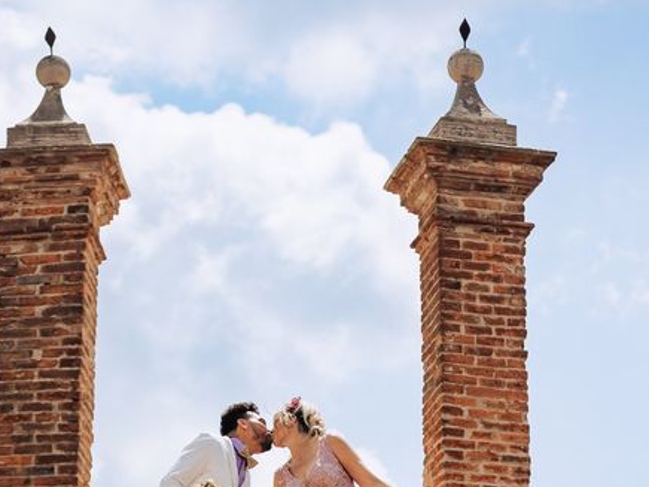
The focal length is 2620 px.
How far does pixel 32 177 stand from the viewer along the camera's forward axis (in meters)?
16.9

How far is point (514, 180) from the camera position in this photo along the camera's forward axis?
17255 mm

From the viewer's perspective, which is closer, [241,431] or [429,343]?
[241,431]

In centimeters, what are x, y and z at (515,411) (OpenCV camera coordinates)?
(122, 108, 1682)

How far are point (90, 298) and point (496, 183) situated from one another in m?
2.76

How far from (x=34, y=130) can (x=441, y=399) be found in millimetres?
3171

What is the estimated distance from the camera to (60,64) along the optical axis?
1744 cm

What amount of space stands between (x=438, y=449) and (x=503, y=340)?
849 mm

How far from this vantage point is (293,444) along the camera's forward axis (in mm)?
14171

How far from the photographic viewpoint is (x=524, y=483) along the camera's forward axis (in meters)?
16.7

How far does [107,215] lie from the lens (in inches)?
683

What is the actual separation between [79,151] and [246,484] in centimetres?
330

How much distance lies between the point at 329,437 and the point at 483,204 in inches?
135

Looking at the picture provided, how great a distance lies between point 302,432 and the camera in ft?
46.1

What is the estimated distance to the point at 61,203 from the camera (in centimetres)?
1689

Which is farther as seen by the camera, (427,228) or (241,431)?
(427,228)

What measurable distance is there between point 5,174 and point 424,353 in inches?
117

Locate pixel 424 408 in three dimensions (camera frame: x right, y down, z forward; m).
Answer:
(0.66, 1.08, 17.14)

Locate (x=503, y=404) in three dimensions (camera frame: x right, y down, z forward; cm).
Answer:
(115, 103, 1682)

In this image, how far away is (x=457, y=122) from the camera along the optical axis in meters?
17.3
